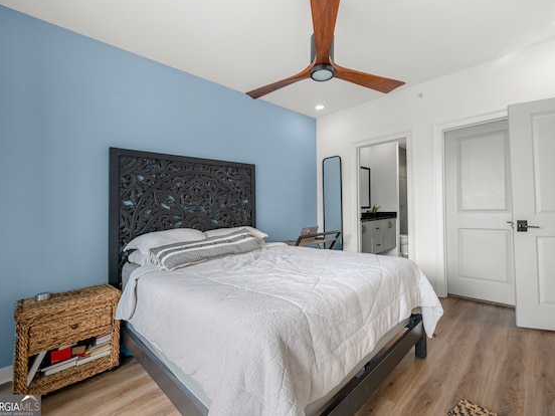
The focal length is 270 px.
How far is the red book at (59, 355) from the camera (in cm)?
181.2
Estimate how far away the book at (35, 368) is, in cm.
168.0
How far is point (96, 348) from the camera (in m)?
1.951
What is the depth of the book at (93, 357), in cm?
190.5
